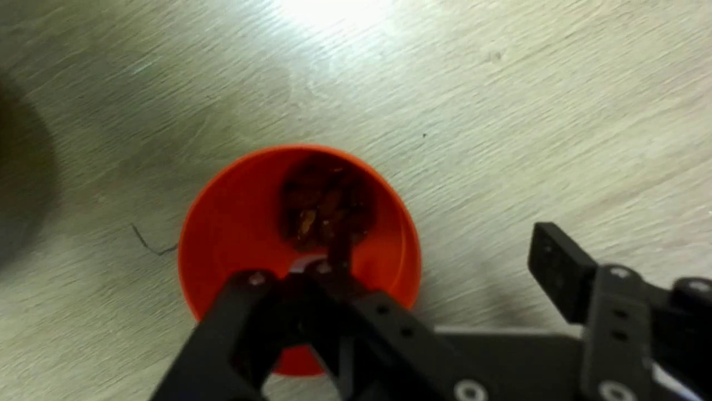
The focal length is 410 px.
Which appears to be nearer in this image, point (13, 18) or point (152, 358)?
point (13, 18)

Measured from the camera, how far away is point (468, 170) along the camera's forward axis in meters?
0.267

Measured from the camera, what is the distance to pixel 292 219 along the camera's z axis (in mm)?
248

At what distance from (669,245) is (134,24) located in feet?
1.228

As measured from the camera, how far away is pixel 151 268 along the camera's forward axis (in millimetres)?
279

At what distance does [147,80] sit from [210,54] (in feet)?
0.141

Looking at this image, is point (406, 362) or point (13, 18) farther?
point (13, 18)

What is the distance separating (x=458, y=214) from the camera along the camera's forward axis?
10.70 inches

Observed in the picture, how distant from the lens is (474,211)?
0.271 metres

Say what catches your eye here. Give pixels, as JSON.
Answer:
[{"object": "cup", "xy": [240, 218]}]

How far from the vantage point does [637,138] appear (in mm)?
264

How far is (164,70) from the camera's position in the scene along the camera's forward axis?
255 mm

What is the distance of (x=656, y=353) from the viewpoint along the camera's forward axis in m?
0.116

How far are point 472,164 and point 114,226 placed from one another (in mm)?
241

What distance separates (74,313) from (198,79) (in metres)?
0.185

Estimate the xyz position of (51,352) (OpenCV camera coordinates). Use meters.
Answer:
(-0.219, 0.107, 0.290)

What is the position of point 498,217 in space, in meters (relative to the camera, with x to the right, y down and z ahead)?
(0.093, 0.010, 0.272)

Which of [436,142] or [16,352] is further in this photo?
[16,352]
